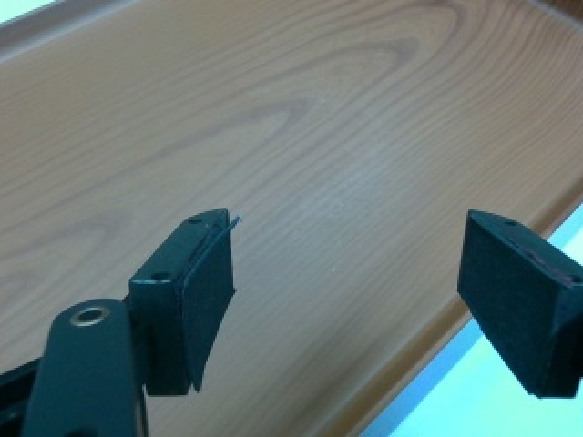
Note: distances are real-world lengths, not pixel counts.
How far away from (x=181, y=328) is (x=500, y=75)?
0.690 ft

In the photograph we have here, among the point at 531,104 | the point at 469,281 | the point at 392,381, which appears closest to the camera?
the point at 469,281

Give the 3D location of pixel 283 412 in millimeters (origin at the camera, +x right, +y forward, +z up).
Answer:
(-3, 133, -65)

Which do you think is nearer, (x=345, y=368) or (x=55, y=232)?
(x=345, y=368)

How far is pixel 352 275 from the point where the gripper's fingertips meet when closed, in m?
0.046

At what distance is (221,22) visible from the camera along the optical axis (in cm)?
23.2

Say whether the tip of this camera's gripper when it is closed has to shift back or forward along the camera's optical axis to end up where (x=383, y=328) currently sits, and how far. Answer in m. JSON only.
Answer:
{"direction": "forward", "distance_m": 0.032}

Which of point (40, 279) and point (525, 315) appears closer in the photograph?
point (525, 315)

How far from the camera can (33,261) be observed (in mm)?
164

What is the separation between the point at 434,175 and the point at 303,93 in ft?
0.257

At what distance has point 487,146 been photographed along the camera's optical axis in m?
0.183

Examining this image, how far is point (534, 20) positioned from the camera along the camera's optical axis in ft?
0.737

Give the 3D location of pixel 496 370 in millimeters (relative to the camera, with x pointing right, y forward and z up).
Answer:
(73, 137, -54)

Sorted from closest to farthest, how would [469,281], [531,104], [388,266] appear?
[469,281] < [388,266] < [531,104]

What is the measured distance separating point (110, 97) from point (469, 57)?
7.58 inches

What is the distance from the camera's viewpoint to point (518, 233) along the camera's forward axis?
8.5 cm

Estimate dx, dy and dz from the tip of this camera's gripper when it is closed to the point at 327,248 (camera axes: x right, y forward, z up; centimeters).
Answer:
(0.0, 4.9, -0.5)

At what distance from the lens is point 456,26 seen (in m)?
0.224

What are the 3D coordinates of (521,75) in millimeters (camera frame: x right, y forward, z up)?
(123, 205, 77)

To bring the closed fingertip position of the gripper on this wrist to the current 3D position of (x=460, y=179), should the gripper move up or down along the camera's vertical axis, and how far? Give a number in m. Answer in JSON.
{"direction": "up", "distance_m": 0.025}

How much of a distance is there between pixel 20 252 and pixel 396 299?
0.152 metres

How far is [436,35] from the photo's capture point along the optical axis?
0.221 metres

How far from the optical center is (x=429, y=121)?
7.54 inches

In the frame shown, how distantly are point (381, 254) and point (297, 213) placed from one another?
3.9 cm

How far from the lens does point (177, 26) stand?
0.759 ft

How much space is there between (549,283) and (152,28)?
23.9 centimetres

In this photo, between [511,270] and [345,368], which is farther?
[345,368]
